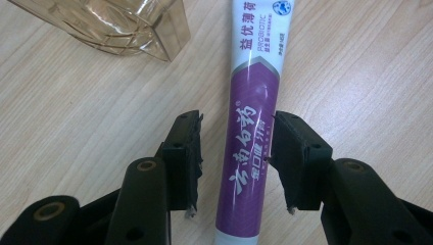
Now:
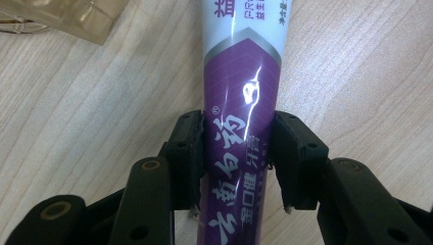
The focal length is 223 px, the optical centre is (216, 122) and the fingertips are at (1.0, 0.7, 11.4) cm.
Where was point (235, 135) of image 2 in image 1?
[249, 118]
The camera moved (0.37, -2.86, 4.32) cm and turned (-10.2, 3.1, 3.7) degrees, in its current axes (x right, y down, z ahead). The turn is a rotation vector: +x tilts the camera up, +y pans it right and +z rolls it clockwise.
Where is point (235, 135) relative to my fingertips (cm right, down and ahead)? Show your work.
Same point in image 1: (249, 118)
Lens distortion: small
Without the rotation = (249, 118) rotated by (10.2, -3.1, -3.7) degrees = (236, 76)
Shift in y = 76 − 135 = -59 px
Pixels from centre = 76 − 122 = -46 px
Depth = (focal length × move down − pixels from centre × move ahead) / shift = (223 × (-2.86) − (-46) × 4.32) / (-59) = (-637.78 − (-198.72)) / (-59) = -439.06 / (-59) = 7.4 cm
Right of the camera = (x − centre x) × depth / focal length = (235 − 216) × 7.4 / 223 = 0.6 cm
Down from the camera = (y − centre y) × depth / focal length = (135 − 122) × 7.4 / 223 = 0.4 cm
From the fingertips = (right, down, depth) − fingertips = (0.6, 0.4, 7.4) − (1.0, 0.7, 11.4) = (-0.4, -0.3, -4.0) cm
If I closed now, would that point be between the fingertips? maybe
